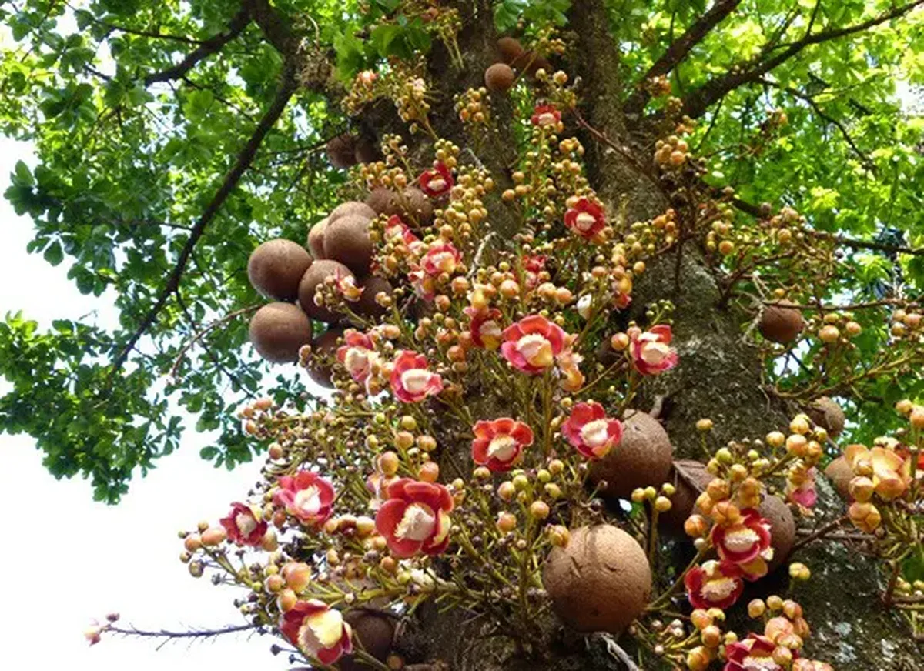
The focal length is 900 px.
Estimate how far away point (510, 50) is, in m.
3.650
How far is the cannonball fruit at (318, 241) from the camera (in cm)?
299.2
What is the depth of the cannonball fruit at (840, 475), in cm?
210.0
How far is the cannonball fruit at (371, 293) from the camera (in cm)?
280.7
